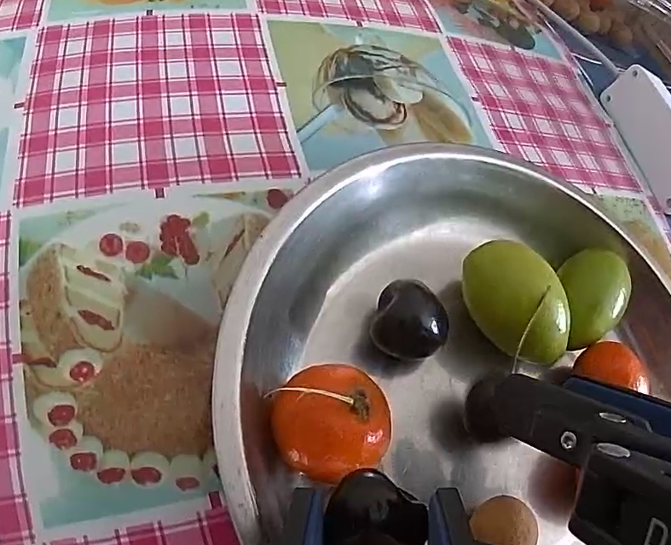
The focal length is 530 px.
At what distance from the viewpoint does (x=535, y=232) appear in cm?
24.4

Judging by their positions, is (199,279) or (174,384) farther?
(199,279)

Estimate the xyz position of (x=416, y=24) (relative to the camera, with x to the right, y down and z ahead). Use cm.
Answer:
(5.1, -17.0, 32.3)

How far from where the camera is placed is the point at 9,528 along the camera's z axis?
0.128 m

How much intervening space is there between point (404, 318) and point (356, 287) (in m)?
0.028

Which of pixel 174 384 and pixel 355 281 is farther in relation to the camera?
pixel 355 281

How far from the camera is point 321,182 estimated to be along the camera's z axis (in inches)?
7.37

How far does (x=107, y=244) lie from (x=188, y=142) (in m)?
0.062

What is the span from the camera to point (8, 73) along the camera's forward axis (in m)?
0.214

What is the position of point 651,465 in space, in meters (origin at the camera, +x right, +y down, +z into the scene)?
(0.057, 0.033, 0.077)

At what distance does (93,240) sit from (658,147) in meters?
0.363

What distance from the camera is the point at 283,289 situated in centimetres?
17.4

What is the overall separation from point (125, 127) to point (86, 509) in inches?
6.28

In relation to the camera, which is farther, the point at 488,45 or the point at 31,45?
the point at 488,45

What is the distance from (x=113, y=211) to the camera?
19.4 cm

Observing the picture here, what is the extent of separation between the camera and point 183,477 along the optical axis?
0.154 metres

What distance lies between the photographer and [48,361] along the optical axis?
160 mm
